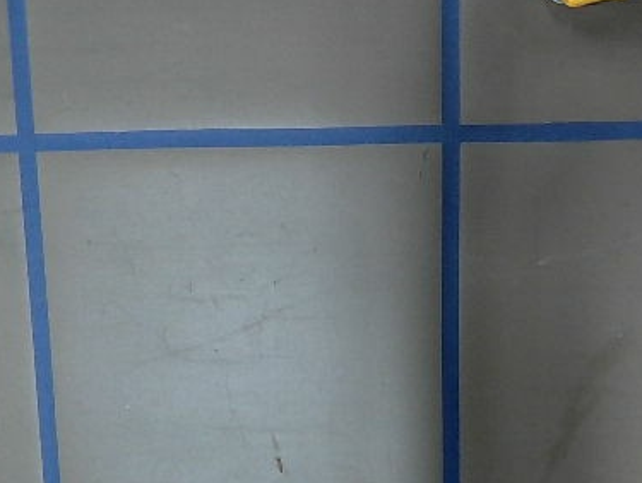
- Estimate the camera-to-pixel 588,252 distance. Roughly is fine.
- Roughly 447 mm.
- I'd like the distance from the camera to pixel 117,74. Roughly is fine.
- Roughly 455 mm.
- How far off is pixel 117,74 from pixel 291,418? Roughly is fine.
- Roughly 224 mm.
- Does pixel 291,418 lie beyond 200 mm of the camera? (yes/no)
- Yes.
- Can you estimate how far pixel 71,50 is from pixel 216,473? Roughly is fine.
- Roughly 262 mm.
